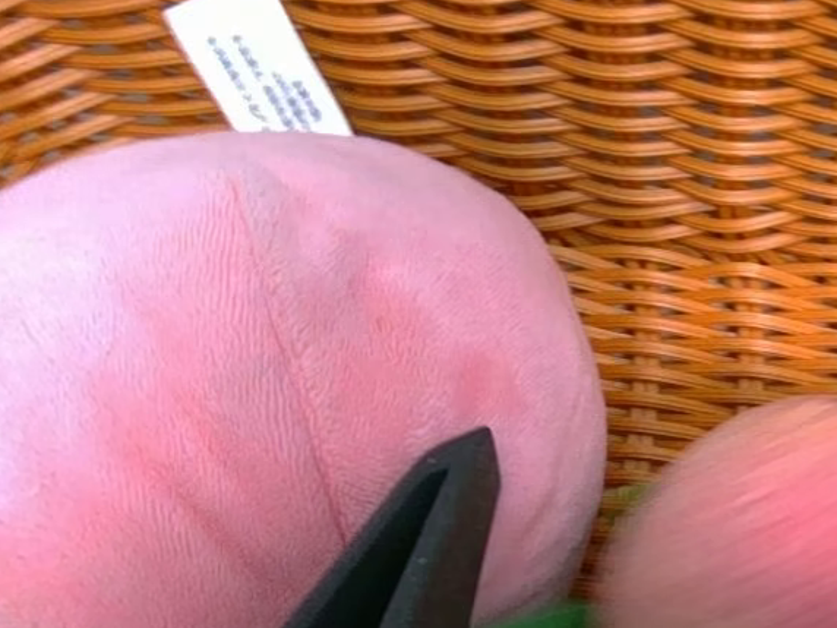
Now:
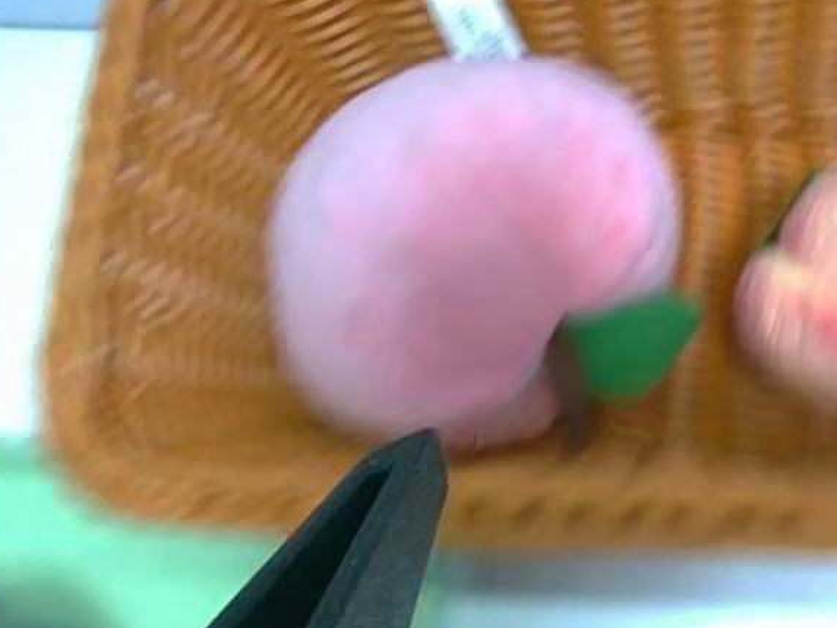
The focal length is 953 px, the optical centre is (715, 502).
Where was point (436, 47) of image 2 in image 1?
[204, 105]
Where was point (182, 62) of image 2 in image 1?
out of view
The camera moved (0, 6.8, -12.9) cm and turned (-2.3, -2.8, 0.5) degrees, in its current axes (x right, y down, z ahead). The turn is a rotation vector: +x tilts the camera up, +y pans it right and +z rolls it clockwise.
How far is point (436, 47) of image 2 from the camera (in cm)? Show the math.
In image 1: (204, 105)
Lens distortion: small
Without the rotation = (204, 105) rotated by (2.3, 2.8, -0.5) degrees = (251, 74)
Disparity in x = 251 - 436 = -185 px
Pixels from centre = 251 - 715 = -464 px
Depth = (focal length * move right - pixels from centre * move ahead) / disparity = (953 * 0 - (-464) * (-12.9)) / (-185) = (0 - 5985.6) / (-185) = -5985.6 / (-185) = 32.4 cm
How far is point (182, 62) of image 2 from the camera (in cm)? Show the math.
In image 1: out of view, so can't triangulate
Estimated depth ≈ 27.5 cm
